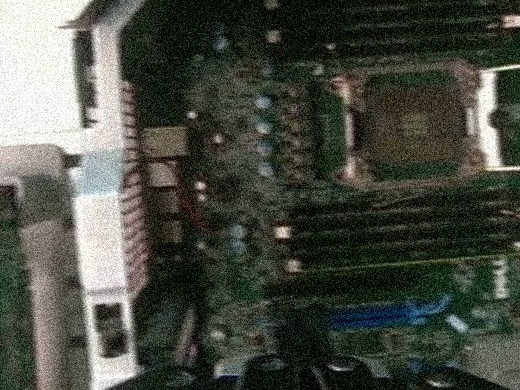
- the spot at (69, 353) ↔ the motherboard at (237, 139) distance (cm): 18.0
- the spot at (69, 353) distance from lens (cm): 37.9
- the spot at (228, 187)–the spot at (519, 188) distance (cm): 18.1
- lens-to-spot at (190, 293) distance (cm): 34.3
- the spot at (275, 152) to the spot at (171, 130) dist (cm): 6.7
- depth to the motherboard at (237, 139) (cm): 34.8
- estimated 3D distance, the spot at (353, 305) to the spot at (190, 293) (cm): 10.1
